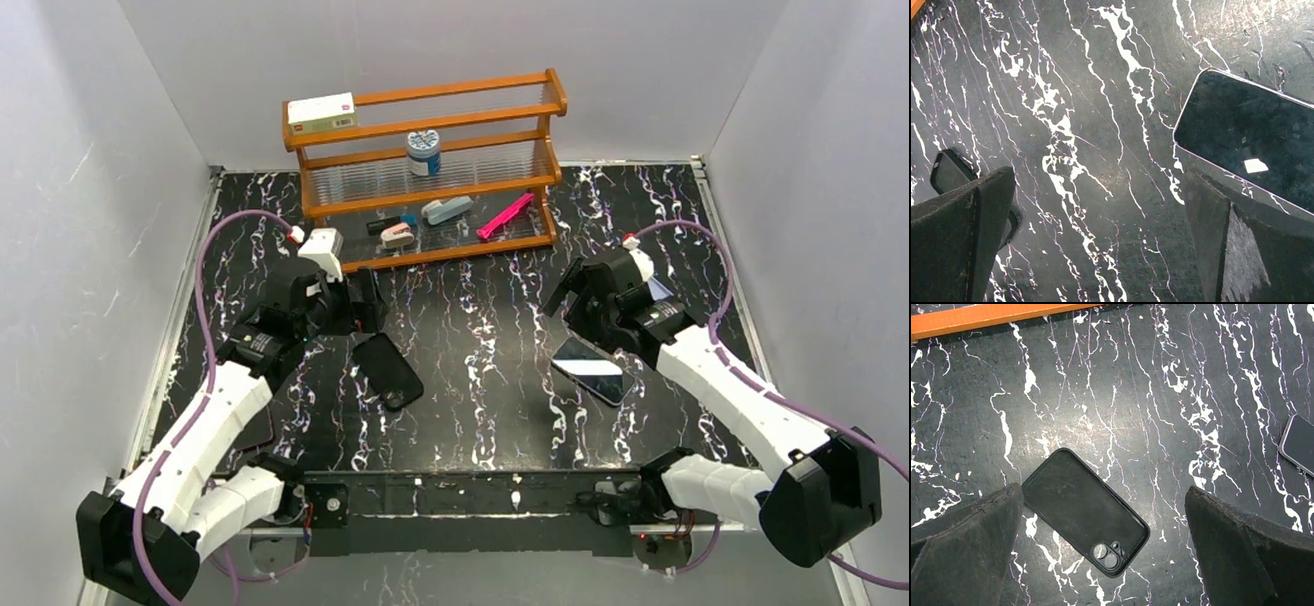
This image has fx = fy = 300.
### whats the distance gripper tips -> the phone at (1289, 147)
[centimetres] Number only.
15.4

